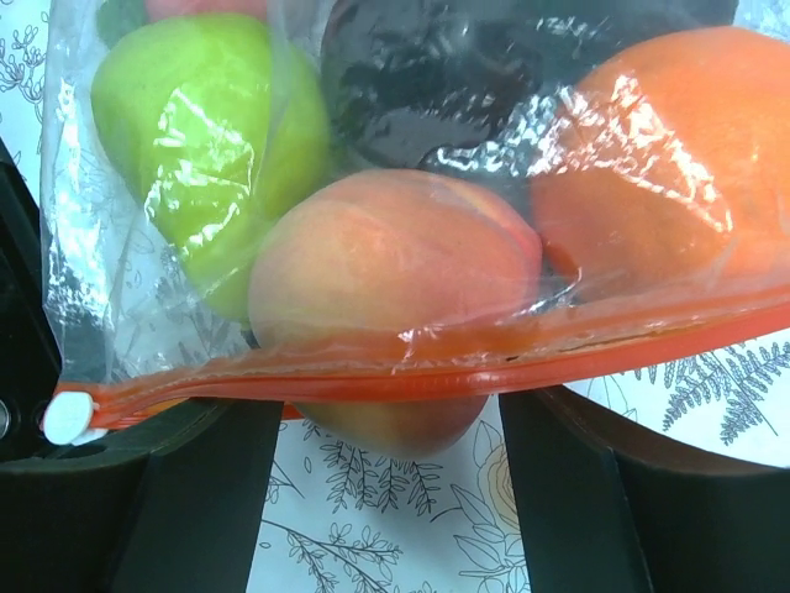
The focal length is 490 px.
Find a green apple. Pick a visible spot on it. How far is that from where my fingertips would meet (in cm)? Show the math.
Where the fingertips would meet: pixel (390, 364), depth ≈ 14.9 cm
Green apple: pixel (212, 122), depth ≈ 14.1 cm
Forward = object depth - fingertip depth = 14.1 - 14.9 = -0.8 cm
Right of the fingertips ≈ -5.2 cm
Down from the fingertips ≈ -7.1 cm
Total distance = √(forward² + right² + down²) = √((-0.8)² + (-5.2)² + (-7.1)²) = 8.8 cm
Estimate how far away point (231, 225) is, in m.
0.143
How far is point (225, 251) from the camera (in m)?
0.142
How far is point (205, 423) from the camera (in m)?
0.090
